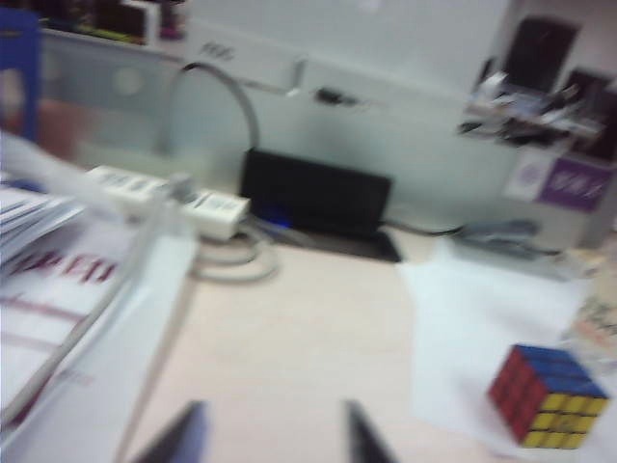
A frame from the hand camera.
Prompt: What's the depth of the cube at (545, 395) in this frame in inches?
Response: About 13.2 in

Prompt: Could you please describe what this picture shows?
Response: It is a blurry view of a pale desk with a puzzle cube on white paper at the right, a dark laptop-like device and a white power strip at the back, and plastic-covered papers or packaging on the left.

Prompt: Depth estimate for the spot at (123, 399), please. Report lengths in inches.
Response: About 11.3 in

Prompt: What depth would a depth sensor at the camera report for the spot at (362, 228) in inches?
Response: About 27.4 in

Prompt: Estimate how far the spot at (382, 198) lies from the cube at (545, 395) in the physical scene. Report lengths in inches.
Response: About 15.5 in

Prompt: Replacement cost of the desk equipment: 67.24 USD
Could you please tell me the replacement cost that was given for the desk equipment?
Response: The replacement cost given is 67.24 USD.

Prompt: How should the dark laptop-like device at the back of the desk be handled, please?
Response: Gently, keeping clear of the cables

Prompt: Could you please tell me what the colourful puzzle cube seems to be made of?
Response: It seems to be made of plastic.

